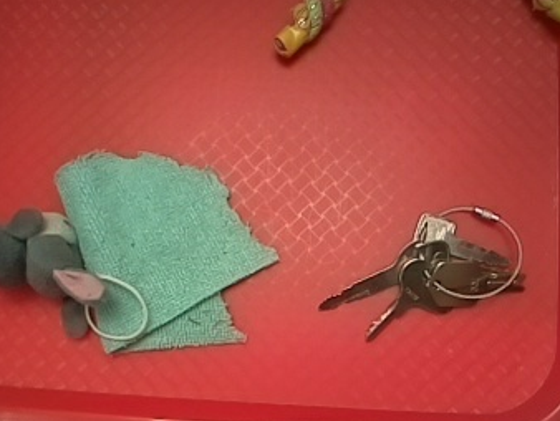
In this image, the depth of the surface at (178, 159) is roughly 297 mm.
From where the picture was taken, the surface at (246, 299) is about 281 mm away.
The surface at (434, 221) has a depth from the camera of 286 mm.
The surface at (35, 305) has a depth from the camera of 282 mm.
Measured from the camera, the surface at (477, 85) is 304 mm away.
The surface at (555, 60) appears at a camera distance of 306 mm.
The camera's distance to the surface at (22, 312) comes out to 282 mm.
